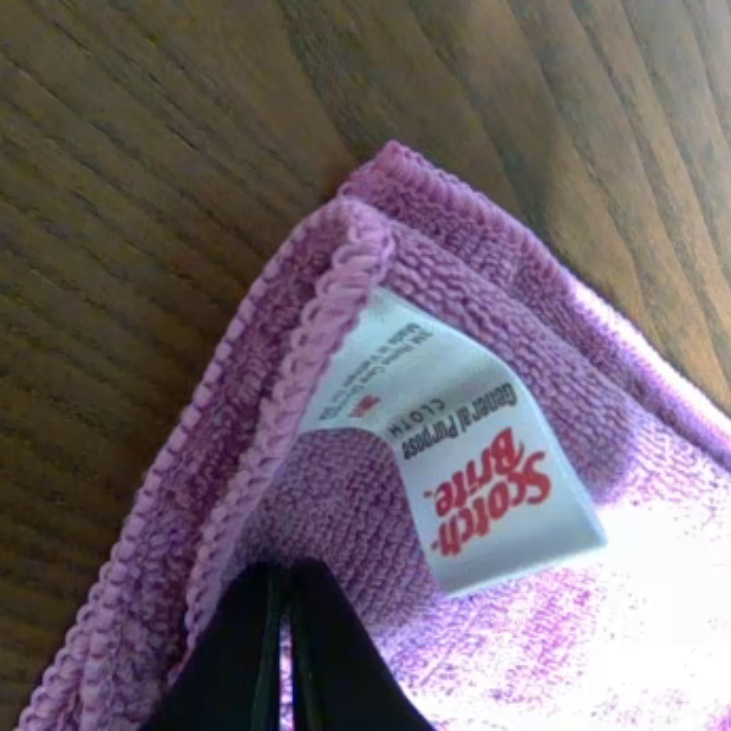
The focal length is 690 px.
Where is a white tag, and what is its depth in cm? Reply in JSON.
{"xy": [456, 454], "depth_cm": 9.5}
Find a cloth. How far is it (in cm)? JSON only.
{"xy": [607, 583], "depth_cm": 13.4}
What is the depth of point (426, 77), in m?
0.09
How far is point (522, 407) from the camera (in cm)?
9.3
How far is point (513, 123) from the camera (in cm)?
10.4
